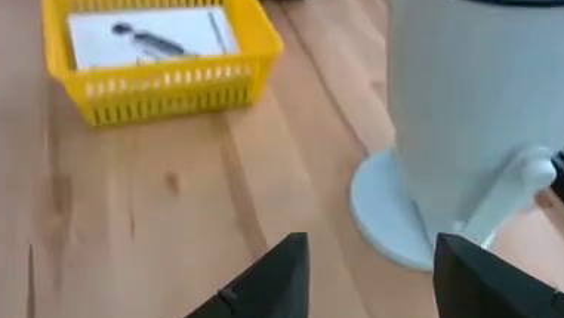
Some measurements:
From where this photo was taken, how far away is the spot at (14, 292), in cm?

27.1 cm.

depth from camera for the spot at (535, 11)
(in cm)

16.0 cm.

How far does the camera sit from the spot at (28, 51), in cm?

41.3 cm.

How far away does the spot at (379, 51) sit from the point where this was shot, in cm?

46.4 cm.

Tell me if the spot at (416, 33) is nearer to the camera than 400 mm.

Yes.

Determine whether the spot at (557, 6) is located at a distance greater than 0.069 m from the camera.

Yes.

